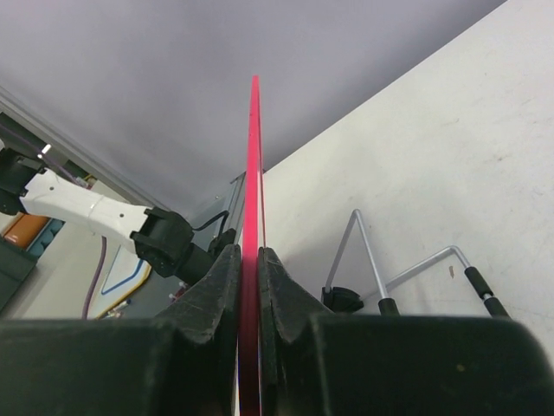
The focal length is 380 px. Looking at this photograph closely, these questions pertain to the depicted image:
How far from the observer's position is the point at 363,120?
616 millimetres

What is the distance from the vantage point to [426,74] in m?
0.559

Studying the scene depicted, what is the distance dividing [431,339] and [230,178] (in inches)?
33.83

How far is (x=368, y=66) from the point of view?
2.189 ft

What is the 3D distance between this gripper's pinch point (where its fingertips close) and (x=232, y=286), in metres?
0.048

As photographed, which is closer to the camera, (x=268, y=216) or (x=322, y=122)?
(x=268, y=216)

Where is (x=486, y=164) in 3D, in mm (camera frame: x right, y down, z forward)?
(203, -43, 375)

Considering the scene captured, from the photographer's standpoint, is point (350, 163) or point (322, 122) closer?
point (350, 163)

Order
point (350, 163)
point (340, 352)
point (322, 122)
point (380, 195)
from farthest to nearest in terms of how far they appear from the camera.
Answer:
1. point (322, 122)
2. point (350, 163)
3. point (380, 195)
4. point (340, 352)

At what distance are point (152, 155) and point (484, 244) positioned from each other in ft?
2.385

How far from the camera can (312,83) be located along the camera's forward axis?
70.0 cm

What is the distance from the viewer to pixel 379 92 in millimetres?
697

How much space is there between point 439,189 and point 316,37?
0.378 meters

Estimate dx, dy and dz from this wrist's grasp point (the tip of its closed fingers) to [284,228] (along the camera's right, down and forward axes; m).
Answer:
(0.022, 0.013, 0.433)

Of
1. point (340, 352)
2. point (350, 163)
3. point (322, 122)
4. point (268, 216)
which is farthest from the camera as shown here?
point (322, 122)

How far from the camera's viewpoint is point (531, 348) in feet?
0.107

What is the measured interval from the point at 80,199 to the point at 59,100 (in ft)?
1.148

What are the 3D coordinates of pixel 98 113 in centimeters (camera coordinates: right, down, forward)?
(-39.1, -20.5, 79.7)

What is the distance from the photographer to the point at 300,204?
59.3 cm

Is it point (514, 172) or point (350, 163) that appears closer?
point (514, 172)

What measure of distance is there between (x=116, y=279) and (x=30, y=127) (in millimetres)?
452

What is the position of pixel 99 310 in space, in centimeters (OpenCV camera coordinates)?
(-47.9, 27.7, 98.6)

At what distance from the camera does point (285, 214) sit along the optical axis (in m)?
0.609

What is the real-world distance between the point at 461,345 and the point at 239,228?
0.684m

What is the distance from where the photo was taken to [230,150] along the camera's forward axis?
0.825 meters

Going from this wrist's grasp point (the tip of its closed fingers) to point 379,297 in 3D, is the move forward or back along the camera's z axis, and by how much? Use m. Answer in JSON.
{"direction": "forward", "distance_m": 0.217}

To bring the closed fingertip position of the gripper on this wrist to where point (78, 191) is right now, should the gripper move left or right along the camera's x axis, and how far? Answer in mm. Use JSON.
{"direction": "left", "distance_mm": 304}
